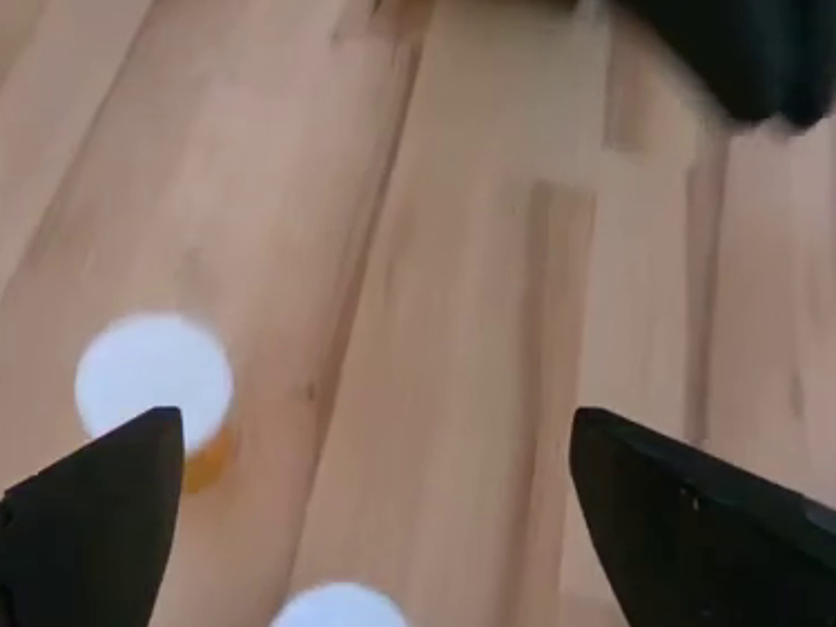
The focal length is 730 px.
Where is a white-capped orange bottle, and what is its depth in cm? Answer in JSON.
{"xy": [152, 384], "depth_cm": 21.0}
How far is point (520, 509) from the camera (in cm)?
26.8
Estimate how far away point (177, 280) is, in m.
0.30
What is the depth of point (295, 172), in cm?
32.7
